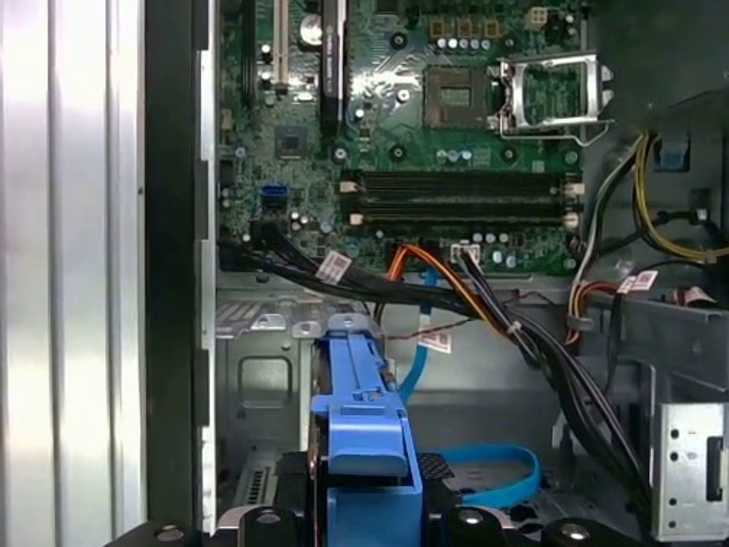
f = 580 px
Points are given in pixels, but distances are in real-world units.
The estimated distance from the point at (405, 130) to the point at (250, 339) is 17.7 cm.
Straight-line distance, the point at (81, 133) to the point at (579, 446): 38.6 cm.
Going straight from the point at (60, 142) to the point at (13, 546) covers 28.8 cm.
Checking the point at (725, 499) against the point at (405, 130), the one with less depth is the point at (725, 499).
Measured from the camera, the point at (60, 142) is 38.2 cm away.
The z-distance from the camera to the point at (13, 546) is 39.1 cm.
